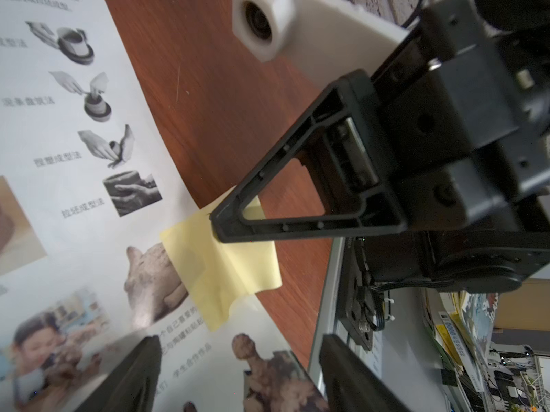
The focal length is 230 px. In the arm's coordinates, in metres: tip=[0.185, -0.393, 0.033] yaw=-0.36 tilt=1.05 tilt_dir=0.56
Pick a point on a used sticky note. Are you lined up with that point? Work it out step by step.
Used sticky note: at (228, 270)
Where the gripper would land if it went straight down: (205, 330)
Error right in the picture ≈ 0.014 m
Error up in the picture ≈ 0.026 m
Picture right, in the arm's axes = (cos(yaw), sin(yaw)) = (cos(-0.36), sin(-0.36)) = (0.936, -0.352)
Picture up, in the arm's axes = (-sin(yaw), cos(yaw)) = (0.352, 0.936)
Move = error right * picture right + error up * picture up = 0.014 * (0.936, -0.352) + 0.026 * (0.352, 0.936) = (0.022, 0.019) m
Goal = tip + move = (0.185, -0.393) + (0.022, 0.019) = (0.207, -0.374) m
Length of the move = sqrt(0.022^2 + 0.019^2) = 0.029 m
Lined up (within 0.02 m)? 0.029 >= 0.02, so no
